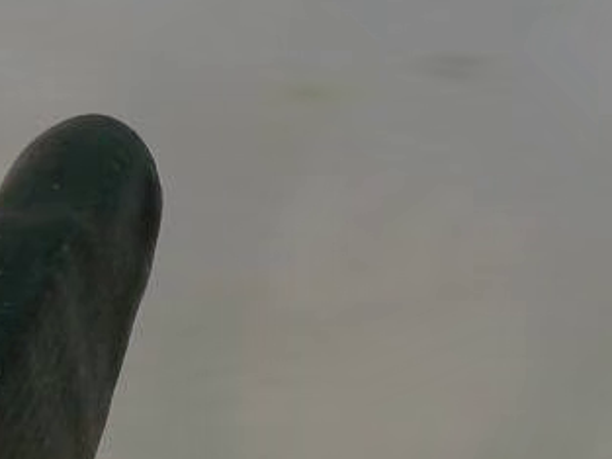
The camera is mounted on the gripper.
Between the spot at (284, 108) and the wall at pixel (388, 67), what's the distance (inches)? Around 2.3 in, point to point.
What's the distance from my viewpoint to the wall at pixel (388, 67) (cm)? 39.3 cm from the camera.
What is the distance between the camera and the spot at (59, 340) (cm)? Its depth is about 7.0 cm.
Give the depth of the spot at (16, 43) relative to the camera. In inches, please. I'd say 14.8 in.
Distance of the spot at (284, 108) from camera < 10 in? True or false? False.
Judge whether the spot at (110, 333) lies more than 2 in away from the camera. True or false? True.
